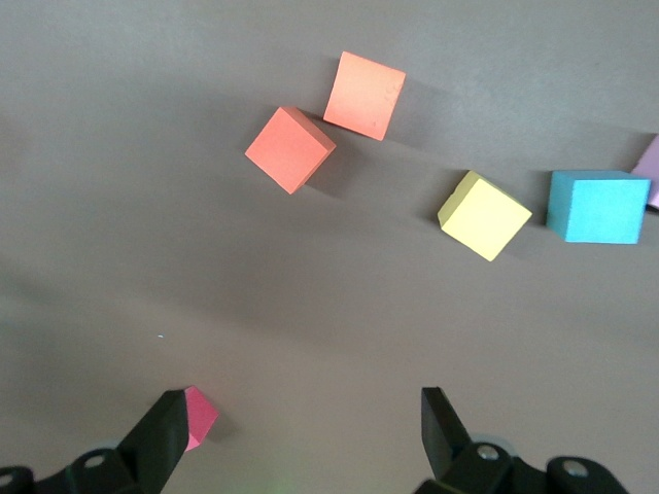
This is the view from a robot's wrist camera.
Q1. The pink block seen at x=202, y=414 and the yellow block seen at x=481, y=216: which is further from the camera? Format: JSON
A1. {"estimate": "pink block"}

Q2. What distance separates the pink block seen at x=202, y=414 from the light blue block seen at x=595, y=206 in cm? Format: JSON
A2. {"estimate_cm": 55.0}

Q3. narrower than 11 centimeters, the yellow block seen at x=481, y=216? Format: JSON
A3. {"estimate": true}

